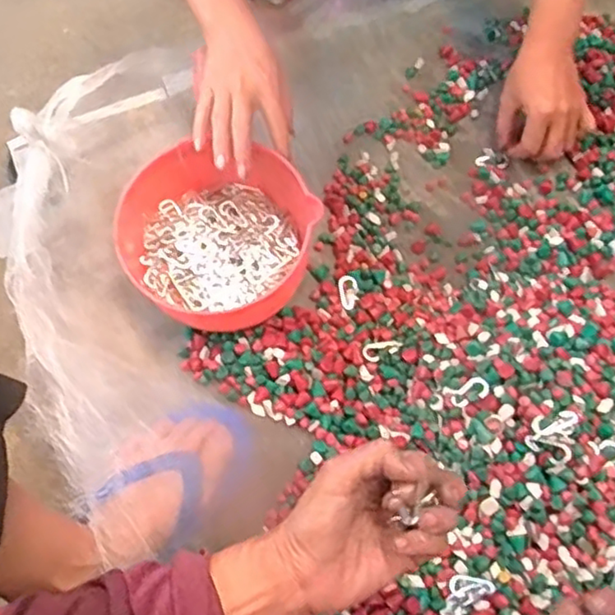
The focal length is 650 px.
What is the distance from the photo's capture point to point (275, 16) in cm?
76.2

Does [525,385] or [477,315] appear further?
[477,315]

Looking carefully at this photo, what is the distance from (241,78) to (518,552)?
488 millimetres

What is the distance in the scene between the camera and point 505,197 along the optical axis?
0.735m

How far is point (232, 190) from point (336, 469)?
405mm

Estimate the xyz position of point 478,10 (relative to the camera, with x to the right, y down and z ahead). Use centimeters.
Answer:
(22.0, -38.3, 84.0)

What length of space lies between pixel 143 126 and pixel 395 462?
0.563 m

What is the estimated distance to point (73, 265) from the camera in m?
0.708

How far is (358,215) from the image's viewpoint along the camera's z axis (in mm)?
721

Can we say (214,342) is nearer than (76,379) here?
No

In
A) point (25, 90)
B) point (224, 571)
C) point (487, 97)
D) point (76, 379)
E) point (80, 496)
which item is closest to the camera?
point (224, 571)

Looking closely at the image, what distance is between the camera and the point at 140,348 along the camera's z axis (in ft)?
2.162

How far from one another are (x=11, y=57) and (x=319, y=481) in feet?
2.962

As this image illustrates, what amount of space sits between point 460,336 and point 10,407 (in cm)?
40.2

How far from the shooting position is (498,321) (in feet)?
2.090

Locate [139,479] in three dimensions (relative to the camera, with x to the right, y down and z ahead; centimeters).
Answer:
(-14.5, 14.8, 56.1)

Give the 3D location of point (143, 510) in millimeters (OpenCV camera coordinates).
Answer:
(-132, 163, 524)

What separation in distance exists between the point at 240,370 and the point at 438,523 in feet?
1.025

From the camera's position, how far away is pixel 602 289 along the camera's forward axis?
2.227 ft

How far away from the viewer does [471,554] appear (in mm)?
562

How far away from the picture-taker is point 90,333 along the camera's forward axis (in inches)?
25.99

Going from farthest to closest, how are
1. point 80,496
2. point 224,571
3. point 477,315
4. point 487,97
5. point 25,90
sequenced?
1. point 25,90
2. point 487,97
3. point 477,315
4. point 80,496
5. point 224,571
